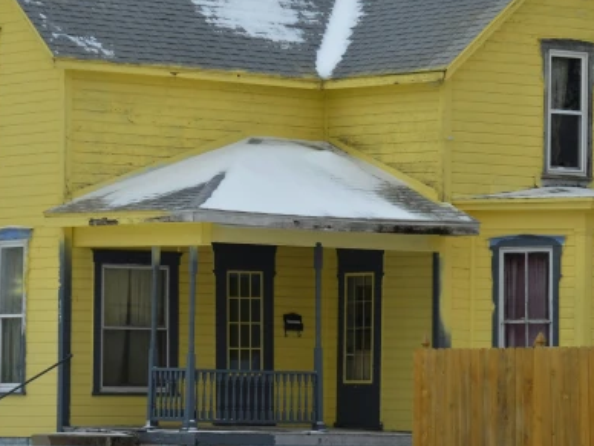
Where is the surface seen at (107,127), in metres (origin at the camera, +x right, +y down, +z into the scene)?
(-2.56, -1.28, 29.67)

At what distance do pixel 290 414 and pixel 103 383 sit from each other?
261cm

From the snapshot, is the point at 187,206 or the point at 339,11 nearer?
the point at 187,206

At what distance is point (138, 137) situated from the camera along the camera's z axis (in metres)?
29.9

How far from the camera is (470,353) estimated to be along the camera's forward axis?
24.0m

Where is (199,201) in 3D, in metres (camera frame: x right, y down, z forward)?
(-1.22, -0.27, 27.48)

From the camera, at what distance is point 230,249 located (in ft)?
99.7

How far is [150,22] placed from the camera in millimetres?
30739

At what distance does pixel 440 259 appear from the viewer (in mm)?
29442

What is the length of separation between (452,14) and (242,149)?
3551 mm

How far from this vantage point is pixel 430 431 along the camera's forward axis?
24.4 m

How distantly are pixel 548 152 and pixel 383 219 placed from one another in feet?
12.0

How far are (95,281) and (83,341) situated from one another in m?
0.82

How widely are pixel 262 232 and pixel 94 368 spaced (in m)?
3.37

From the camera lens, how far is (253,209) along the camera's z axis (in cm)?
2764

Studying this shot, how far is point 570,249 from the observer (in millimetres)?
29366

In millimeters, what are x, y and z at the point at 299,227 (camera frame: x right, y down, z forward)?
(29, 58, 27754)

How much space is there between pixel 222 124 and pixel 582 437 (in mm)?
9512

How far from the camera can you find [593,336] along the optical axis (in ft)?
96.3
